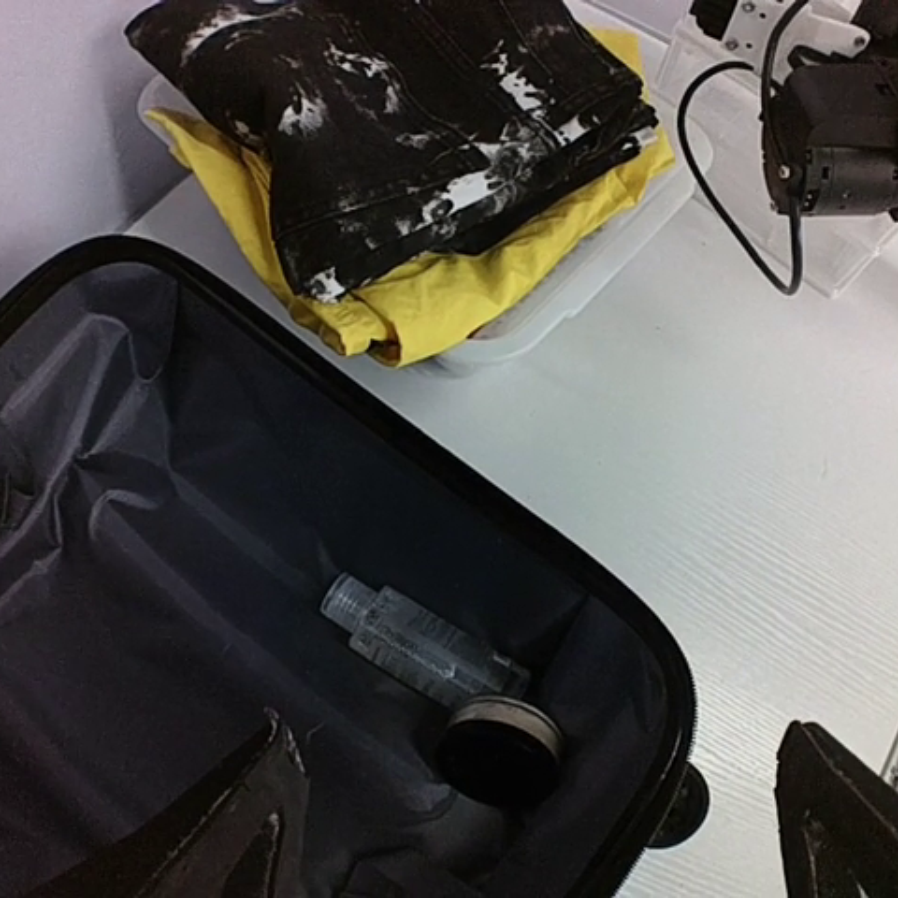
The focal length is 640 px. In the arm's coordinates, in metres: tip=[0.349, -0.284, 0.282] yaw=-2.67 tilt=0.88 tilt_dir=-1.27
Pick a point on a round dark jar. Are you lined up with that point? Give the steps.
Round dark jar: pixel (494, 739)
Spot straight below the gripper: (455, 723)
Offset right in the image ~ 0.019 m
Offset up in the image ~ -0.007 m
Image right, in the arm's axes = (cos(yaw), sin(yaw)) = (cos(-2.67), sin(-2.67)) = (-0.891, -0.454)
Image up, in the arm's axes = (-sin(yaw), cos(yaw)) = (0.454, -0.891)
Move = offset right * image right + offset up * image up = 0.019 * (-0.891, -0.454) + (-0.007) * (0.454, -0.891) = (-0.020, -0.002) m
Goal = tip + move = (0.349, -0.284) + (-0.020, -0.002) = (0.329, -0.286) m
Distance to move = sqrt((-0.020)**2 + (-0.002)**2) = 0.02010 m
Lined up (within 0.02 m)? 0.02010 >= 0.02, so no
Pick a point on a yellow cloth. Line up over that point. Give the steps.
Yellow cloth: pixel (451, 300)
Spot straight below the gripper: (455, 723)
Offset right in the image ~ -0.015 m
Offset up in the image ~ 0.192 m
Image right, in the arm's axes = (cos(yaw), sin(yaw)) = (cos(-2.67), sin(-2.67)) = (-0.891, -0.454)
Image up, in the arm's axes = (-sin(yaw), cos(yaw)) = (0.454, -0.891)
Move = offset right * image right + offset up * image up = -0.015 * (-0.891, -0.454) + 0.192 * (0.454, -0.891) = (0.101, -0.164) m
Goal = tip + move = (0.349, -0.284) + (0.101, -0.164) = (0.450, -0.448) m
Distance to move = sqrt(0.101**2 + (-0.164)**2) = 0.193 m
Lined up to begin with (within 0.02 m)? 0.193 >= 0.02, so no
